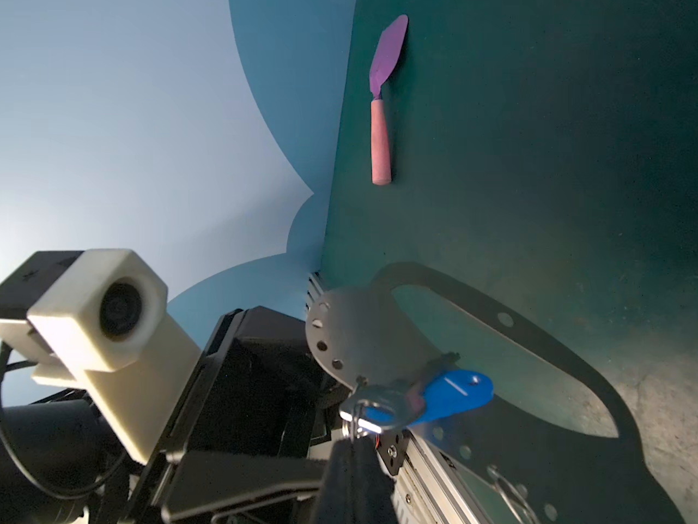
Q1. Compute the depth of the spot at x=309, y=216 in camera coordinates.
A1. Depth: 745 millimeters.

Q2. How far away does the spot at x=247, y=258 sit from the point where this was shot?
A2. Its depth is about 729 millimeters.

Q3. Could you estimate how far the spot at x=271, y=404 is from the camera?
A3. Roughly 179 millimeters from the viewpoint.

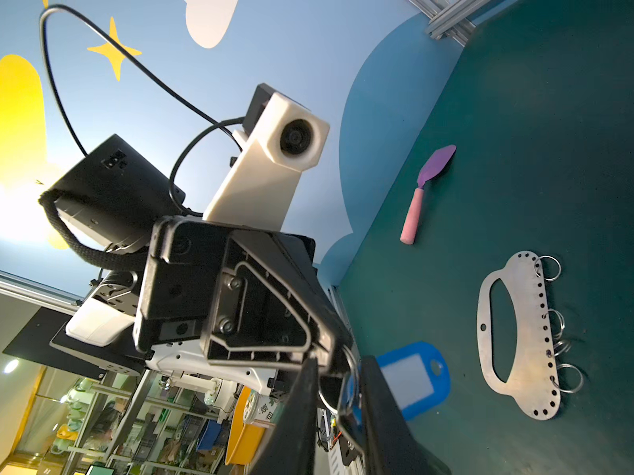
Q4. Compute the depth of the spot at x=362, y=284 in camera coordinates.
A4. Depth: 626 millimeters.

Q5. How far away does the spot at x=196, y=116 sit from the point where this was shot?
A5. Its depth is about 626 millimeters.

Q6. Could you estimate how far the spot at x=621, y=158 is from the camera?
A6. Roughly 230 millimeters from the viewpoint.

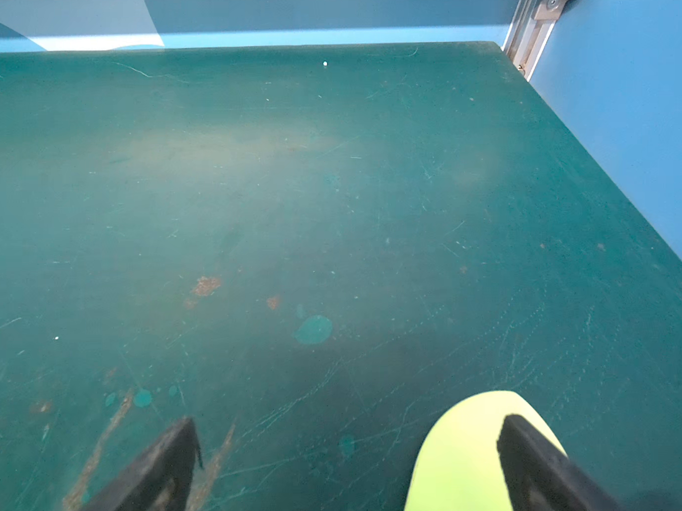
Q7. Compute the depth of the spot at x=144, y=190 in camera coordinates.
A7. Depth: 232 millimeters.

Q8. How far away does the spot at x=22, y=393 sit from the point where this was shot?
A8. Its depth is about 158 millimeters.

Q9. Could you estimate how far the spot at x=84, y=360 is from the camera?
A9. Roughly 167 millimeters from the viewpoint.

